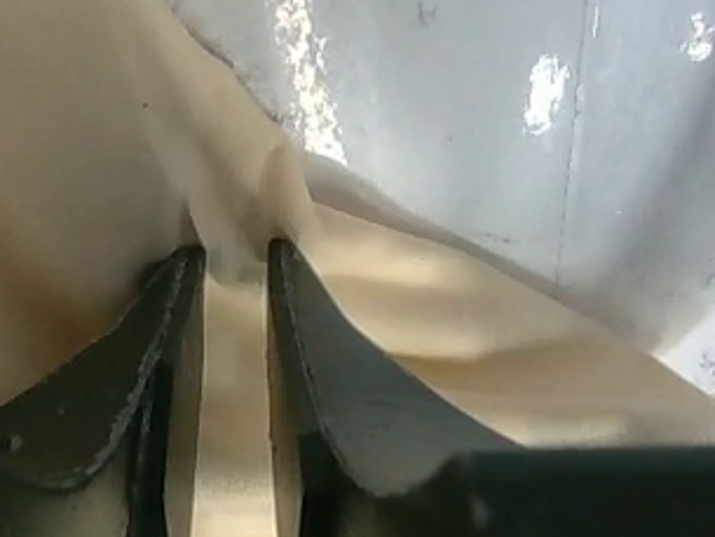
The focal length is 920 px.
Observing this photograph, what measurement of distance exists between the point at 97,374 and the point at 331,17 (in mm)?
61

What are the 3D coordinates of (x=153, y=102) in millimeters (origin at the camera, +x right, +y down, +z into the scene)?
(-27, -22, 118)

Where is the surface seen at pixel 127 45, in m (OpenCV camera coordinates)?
(-0.028, -0.028, 0.109)

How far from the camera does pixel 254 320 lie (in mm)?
163

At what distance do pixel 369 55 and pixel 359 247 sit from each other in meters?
0.041

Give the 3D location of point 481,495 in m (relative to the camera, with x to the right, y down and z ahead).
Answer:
(0.004, 0.008, 0.036)

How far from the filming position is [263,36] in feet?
0.403

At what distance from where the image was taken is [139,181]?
12.5cm

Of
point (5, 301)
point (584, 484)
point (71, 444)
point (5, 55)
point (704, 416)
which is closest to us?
point (584, 484)

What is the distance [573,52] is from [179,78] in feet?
0.231

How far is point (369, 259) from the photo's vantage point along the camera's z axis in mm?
168

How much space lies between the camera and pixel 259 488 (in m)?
0.211

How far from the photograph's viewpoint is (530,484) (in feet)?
0.115

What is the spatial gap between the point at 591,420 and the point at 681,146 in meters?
0.070

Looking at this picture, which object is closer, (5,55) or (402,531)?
(402,531)

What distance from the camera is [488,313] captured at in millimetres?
200

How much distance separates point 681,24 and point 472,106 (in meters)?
0.040

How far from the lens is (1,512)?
4.1 cm

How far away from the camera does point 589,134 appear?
0.176 meters

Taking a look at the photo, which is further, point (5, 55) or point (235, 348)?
point (235, 348)

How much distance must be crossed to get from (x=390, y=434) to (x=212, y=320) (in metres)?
0.083

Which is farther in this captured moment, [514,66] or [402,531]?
[514,66]

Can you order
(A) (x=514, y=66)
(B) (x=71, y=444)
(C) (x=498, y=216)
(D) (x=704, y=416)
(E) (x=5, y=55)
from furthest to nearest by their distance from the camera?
1. (D) (x=704, y=416)
2. (C) (x=498, y=216)
3. (A) (x=514, y=66)
4. (E) (x=5, y=55)
5. (B) (x=71, y=444)
